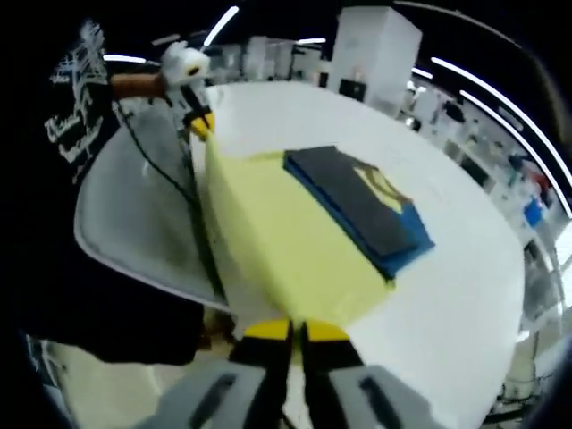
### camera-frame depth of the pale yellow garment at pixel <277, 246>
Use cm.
Roughly 24.6 centimetres

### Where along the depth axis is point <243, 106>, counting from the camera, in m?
Roughly 0.661 metres

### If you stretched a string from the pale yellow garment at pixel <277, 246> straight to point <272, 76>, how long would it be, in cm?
Roughly 633.2 centimetres

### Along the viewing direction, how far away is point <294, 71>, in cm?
Roughly 432.1 centimetres

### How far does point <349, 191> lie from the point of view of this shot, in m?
Roughly 0.336 metres

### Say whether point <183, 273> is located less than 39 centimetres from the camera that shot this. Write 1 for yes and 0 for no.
1

